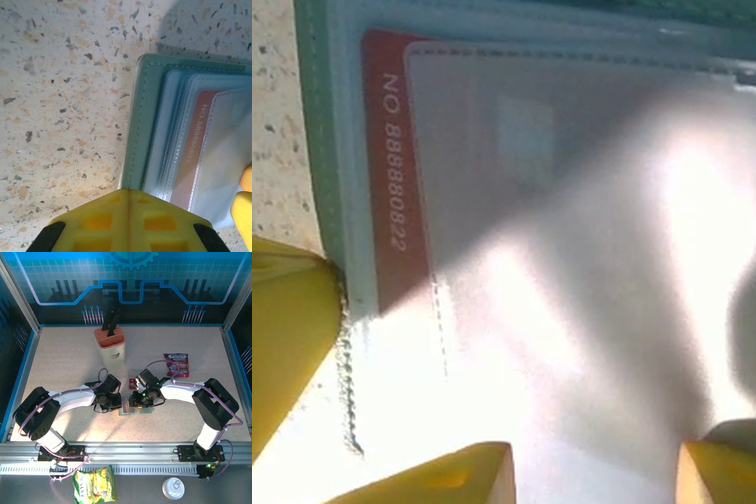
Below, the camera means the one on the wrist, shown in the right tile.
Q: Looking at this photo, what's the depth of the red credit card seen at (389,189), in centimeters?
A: 10.9 centimeters
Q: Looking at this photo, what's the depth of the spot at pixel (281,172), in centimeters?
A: 14.7 centimeters
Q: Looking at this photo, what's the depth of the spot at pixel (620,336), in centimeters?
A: 9.1 centimeters
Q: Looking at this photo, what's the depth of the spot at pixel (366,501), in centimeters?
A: 7.6 centimeters
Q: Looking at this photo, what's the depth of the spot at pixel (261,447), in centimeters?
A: 11.3 centimeters
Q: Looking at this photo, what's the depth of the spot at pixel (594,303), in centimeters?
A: 9.1 centimeters
